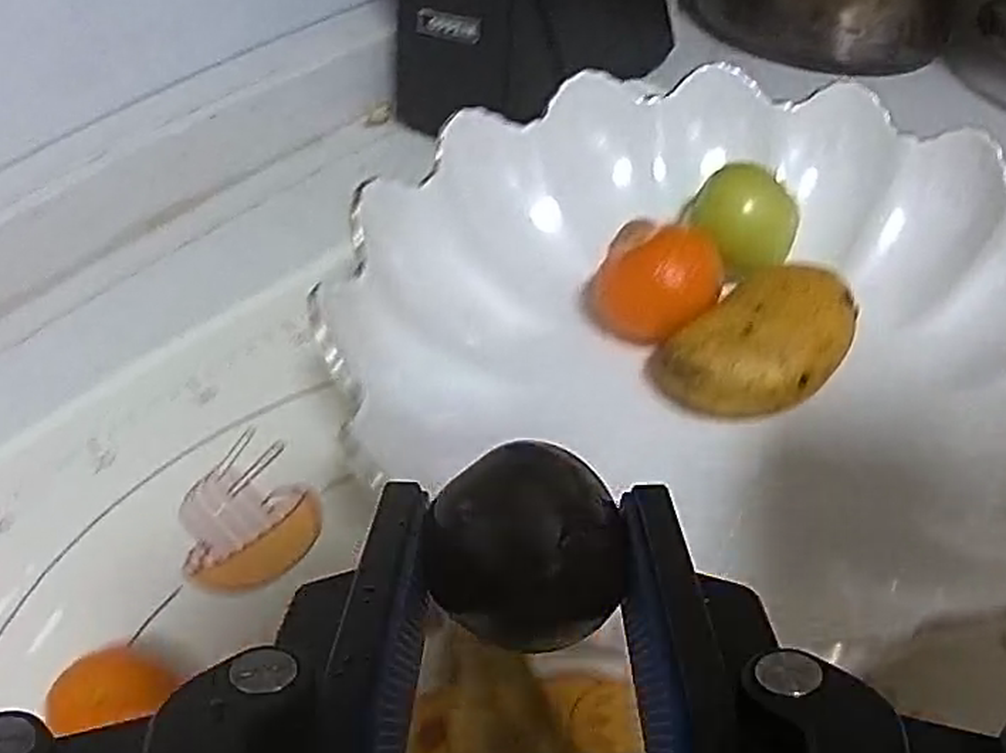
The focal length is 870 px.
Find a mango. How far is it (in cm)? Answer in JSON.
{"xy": [765, 341], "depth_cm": 28.5}
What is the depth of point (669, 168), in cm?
37.7
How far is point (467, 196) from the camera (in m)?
0.34
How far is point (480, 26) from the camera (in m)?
0.43
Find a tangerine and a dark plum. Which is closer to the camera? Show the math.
Tangerine: at (659, 284), depth ≈ 31.0 cm
Dark plum: at (528, 563), depth ≈ 10.6 cm
Compare the depths: 10.6 < 31.0
Closer to the camera: dark plum
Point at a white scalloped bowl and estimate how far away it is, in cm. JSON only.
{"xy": [932, 206], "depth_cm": 34.5}
